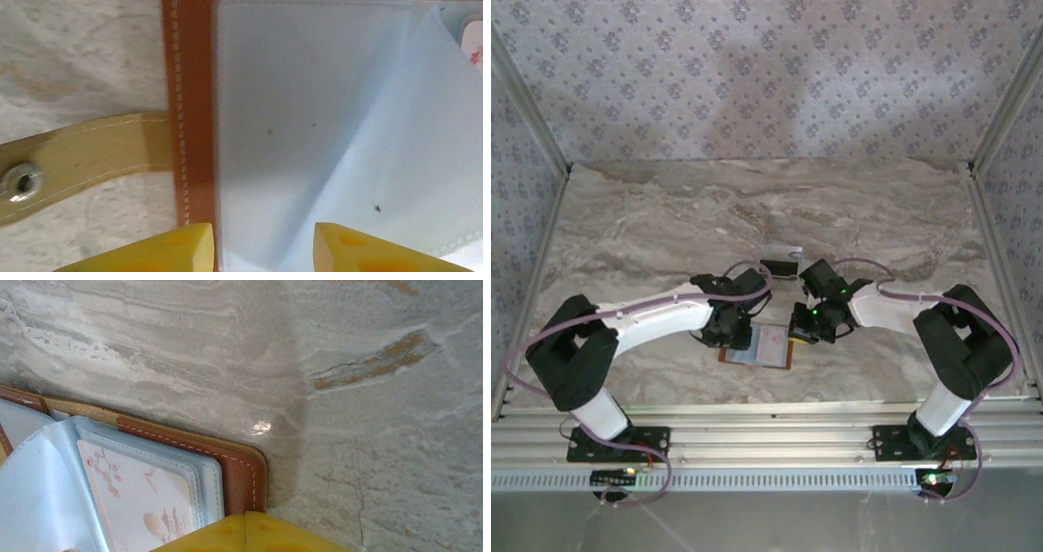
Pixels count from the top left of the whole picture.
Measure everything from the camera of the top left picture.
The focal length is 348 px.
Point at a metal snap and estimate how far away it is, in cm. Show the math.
Location: (20, 182)
Edge pixels: (13, 168), (28, 198)
Apparent size = sqrt((28 - 13)**2 + (198 - 168)**2) = 34 px
Real size ~ 1.2 cm
Depth = focal length * real size / apparent size = 348 * 1.2 / 34 = 12.3 cm
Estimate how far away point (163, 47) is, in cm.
10.5
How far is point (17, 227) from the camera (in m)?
0.126
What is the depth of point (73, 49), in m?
0.105
